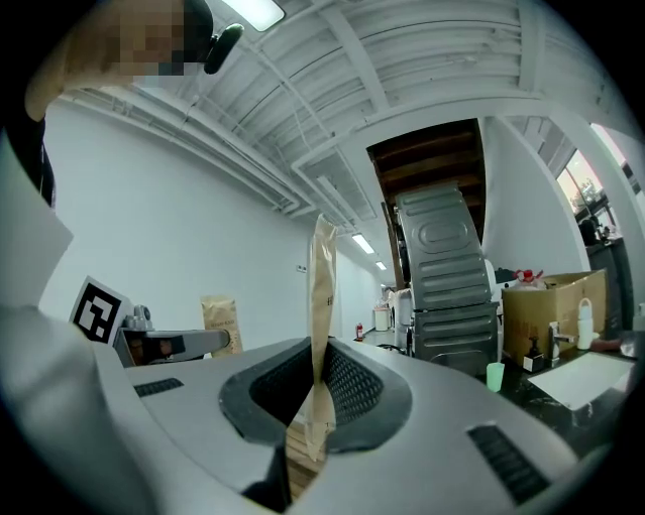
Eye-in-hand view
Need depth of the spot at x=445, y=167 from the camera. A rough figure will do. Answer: 128 centimetres
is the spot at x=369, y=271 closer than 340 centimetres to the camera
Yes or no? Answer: no
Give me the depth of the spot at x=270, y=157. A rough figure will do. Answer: 157 centimetres
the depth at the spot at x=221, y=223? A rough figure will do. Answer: 137 centimetres
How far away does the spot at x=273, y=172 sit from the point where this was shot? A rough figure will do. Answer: 143 centimetres
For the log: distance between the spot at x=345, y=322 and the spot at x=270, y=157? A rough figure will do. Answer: 319 centimetres
